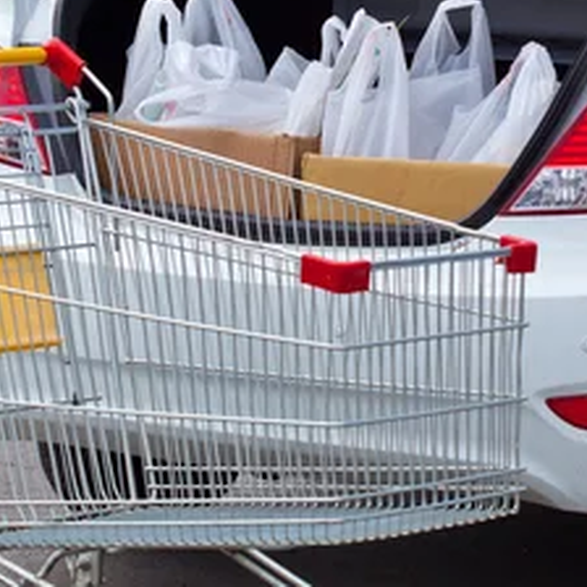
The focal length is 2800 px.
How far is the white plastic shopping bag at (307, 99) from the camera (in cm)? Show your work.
Edge pixels: (317, 61), (299, 137)
True span ≈ 14.1 cm
Span in pixels = sqrt((317 - 299)^2 + (137 - 61)^2) = 78 px
Distance = focal length * true span / span in pixels = 2800 * 14.1 / 78 = 506.2 cm
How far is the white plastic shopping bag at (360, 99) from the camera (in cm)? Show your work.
Edge pixels: (375, 21), (369, 158)
True span ≈ 24.5 cm
Span in pixels = sqrt((375 - 369)^2 + (158 - 21)^2) = 137 px
Distance = focal length * true span / span in pixels = 2800 * 24.5 / 137 = 500.7 cm
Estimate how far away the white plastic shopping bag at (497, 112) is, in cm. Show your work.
Edge pixels: (543, 46), (466, 163)
True span ≈ 24.8 cm
Span in pixels = sqrt((543 - 466)^2 + (163 - 46)^2) = 140 px
Distance = focal length * true span / span in pixels = 2800 * 24.8 / 140 = 496.0 cm
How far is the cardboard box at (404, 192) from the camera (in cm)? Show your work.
Edge pixels: (301, 179), (495, 191)
True span ≈ 33.2 cm
Span in pixels = sqrt((495 - 301)^2 + (191 - 179)^2) = 194 px
Distance = focal length * true span / span in pixels = 2800 * 33.2 / 194 = 479.2 cm
